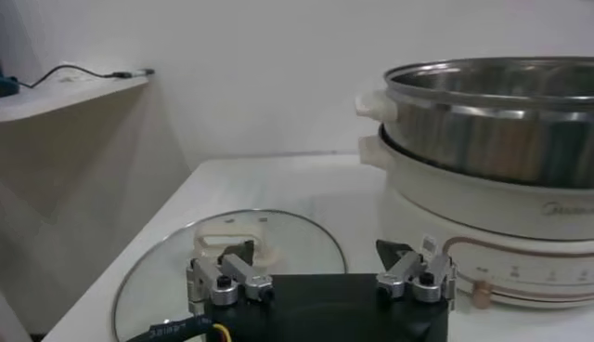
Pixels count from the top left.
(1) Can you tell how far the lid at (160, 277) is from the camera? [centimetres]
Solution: 38.6 centimetres, roughly.
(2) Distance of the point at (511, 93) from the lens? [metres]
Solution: Close to 0.437 metres.
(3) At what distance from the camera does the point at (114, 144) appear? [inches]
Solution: Looks like 29.1 inches.
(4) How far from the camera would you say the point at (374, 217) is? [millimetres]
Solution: Its depth is about 486 millimetres.
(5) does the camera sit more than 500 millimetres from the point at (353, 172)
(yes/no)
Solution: Yes.
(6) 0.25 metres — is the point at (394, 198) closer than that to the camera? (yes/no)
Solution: No.
